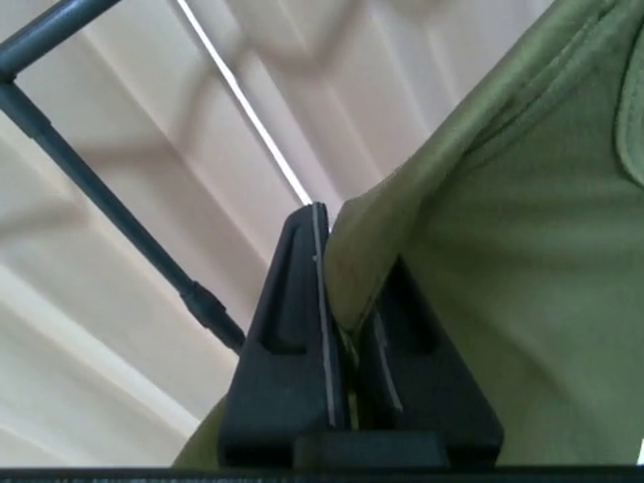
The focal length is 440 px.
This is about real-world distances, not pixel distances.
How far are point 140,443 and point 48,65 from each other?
0.69m

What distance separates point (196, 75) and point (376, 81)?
231 mm

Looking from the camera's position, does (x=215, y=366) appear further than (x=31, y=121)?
Yes

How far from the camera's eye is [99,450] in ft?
2.58

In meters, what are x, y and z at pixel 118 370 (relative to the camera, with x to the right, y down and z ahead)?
(-0.335, 0.213, 0.697)

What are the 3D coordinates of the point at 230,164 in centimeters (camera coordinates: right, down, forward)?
(-12.6, -10.6, 59.2)

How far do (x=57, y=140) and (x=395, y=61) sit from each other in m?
0.40

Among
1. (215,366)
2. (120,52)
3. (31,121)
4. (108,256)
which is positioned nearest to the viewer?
(31,121)

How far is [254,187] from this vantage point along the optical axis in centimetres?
61.3

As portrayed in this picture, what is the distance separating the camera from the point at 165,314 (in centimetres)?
70.9

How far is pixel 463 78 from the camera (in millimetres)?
615

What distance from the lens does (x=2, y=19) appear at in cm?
41.5

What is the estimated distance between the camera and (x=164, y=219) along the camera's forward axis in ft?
1.98

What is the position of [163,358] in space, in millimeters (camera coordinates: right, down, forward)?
(-269, 198, 721)

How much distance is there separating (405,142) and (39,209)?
0.51 m

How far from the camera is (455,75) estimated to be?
2.002 feet

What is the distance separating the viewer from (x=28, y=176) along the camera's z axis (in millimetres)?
538

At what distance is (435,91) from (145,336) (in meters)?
0.58

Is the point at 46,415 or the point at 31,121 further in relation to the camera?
the point at 46,415

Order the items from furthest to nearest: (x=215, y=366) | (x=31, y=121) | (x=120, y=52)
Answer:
(x=215, y=366) > (x=120, y=52) > (x=31, y=121)

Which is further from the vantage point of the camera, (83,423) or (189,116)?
(83,423)

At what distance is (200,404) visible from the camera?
0.80 m

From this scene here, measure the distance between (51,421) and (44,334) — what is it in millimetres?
186
